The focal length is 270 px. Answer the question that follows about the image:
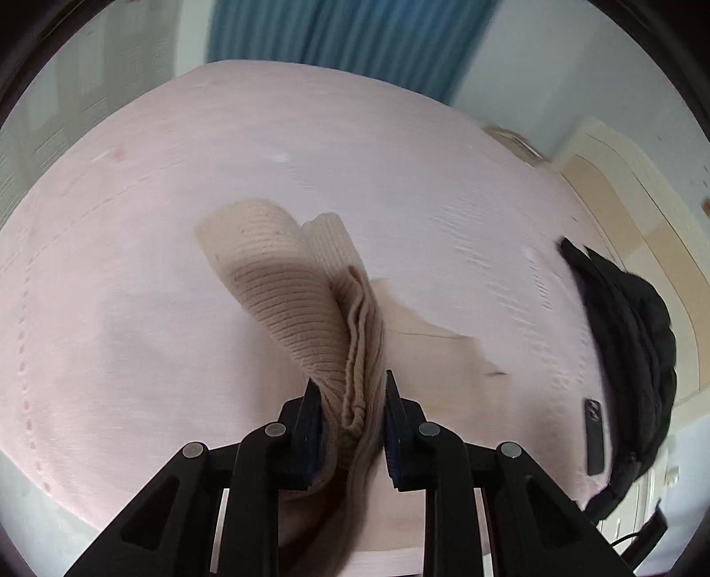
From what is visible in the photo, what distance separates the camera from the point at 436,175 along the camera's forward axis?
1.848 feet

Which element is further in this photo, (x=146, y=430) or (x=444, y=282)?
(x=444, y=282)

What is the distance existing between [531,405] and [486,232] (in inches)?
13.84

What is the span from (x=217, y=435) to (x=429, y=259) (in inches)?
14.24

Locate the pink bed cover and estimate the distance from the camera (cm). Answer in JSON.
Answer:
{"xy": [133, 311], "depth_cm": 23.6}

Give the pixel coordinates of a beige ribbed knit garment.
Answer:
(284, 302)

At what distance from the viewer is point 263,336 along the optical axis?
0.267m

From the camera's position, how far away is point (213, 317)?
261 mm

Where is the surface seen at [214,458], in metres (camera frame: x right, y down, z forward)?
(-0.042, 0.046, 0.066)

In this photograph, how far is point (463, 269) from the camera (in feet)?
1.346

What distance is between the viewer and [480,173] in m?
0.673

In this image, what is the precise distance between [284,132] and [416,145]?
0.359 meters

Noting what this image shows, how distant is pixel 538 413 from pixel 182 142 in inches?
31.83

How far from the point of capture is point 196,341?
0.796 feet

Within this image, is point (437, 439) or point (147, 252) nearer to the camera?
point (437, 439)

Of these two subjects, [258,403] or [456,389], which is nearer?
[258,403]

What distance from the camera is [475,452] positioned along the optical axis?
0.069m

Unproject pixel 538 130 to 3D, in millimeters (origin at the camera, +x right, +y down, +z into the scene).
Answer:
(1526, -1439, 1461)

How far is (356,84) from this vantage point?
89.7cm
